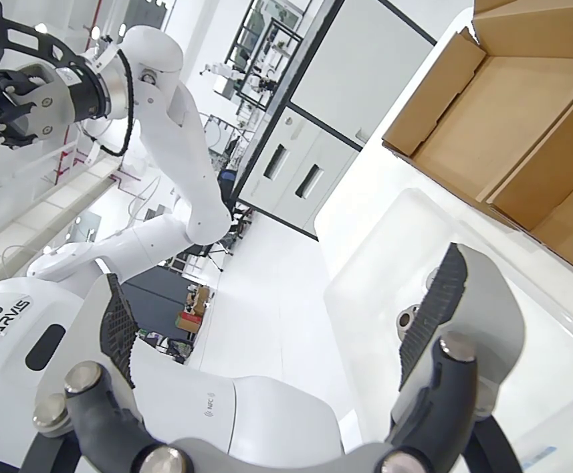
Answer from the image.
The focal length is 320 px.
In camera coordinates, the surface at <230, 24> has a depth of 5696 mm.
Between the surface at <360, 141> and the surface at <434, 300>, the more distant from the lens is the surface at <360, 141>.
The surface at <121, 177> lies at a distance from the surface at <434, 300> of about 7007 mm.
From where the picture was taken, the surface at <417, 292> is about 445 mm away.
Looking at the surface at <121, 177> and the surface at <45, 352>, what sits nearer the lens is the surface at <45, 352>.
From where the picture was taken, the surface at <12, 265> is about 5309 mm away.
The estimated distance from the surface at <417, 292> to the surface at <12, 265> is 6912 mm.
